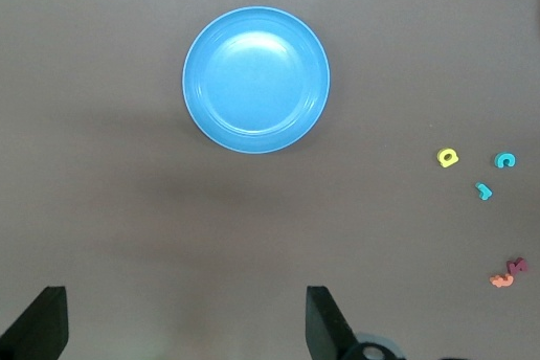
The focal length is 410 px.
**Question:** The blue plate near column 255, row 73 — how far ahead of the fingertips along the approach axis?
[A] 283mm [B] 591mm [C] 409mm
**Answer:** C

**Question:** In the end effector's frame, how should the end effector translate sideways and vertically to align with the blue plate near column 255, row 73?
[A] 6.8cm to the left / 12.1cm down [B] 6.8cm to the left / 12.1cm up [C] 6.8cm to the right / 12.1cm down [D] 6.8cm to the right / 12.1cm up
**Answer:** D

